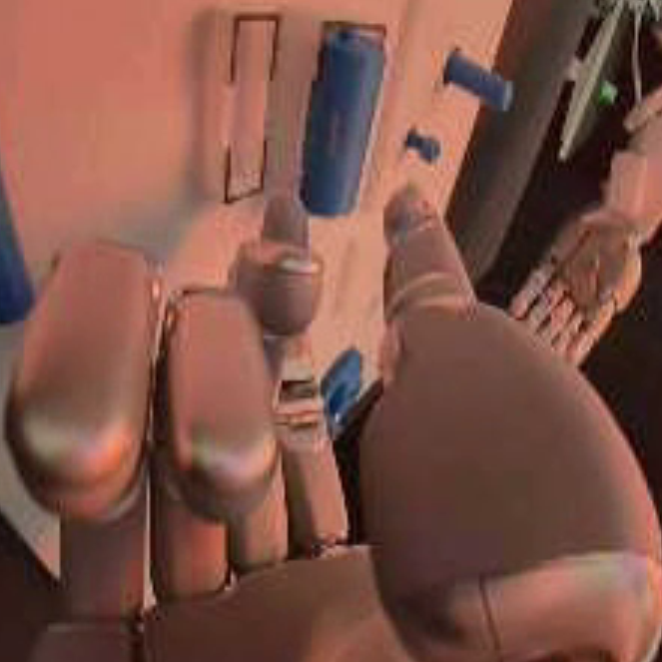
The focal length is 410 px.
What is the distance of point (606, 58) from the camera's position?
127.0 centimetres

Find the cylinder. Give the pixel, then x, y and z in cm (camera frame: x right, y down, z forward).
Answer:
[339,115], at (0.3, -6.7, 14.7)

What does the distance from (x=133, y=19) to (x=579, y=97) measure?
1.801 meters

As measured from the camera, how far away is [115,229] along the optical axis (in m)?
0.126

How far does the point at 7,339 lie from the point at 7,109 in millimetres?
57

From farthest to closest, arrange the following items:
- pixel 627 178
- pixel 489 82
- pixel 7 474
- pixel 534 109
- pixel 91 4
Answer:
1. pixel 534 109
2. pixel 627 178
3. pixel 489 82
4. pixel 7 474
5. pixel 91 4

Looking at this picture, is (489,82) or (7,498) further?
(489,82)

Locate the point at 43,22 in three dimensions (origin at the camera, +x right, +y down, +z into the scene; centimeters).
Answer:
(-7.5, -6.3, 7.7)

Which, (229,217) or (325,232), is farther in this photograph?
(325,232)

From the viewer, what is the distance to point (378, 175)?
23.9 cm

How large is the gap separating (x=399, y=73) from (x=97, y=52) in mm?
159

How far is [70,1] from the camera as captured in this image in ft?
0.261

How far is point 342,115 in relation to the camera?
5.79 inches

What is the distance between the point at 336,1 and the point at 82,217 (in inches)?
4.78

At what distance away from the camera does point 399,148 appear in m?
0.240

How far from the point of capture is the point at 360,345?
367 millimetres

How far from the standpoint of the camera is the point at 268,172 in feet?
0.506

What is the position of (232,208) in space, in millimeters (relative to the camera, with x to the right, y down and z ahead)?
(-42, -42, 165)
